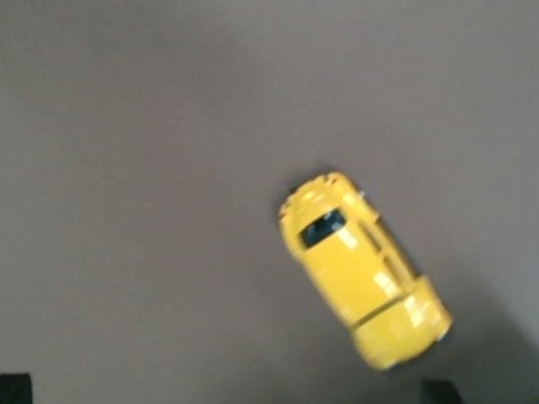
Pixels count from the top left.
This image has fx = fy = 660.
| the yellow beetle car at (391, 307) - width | 4.6 cm. |
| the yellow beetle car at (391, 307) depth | 32.4 cm. |
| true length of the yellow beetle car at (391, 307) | 10.4 cm. |
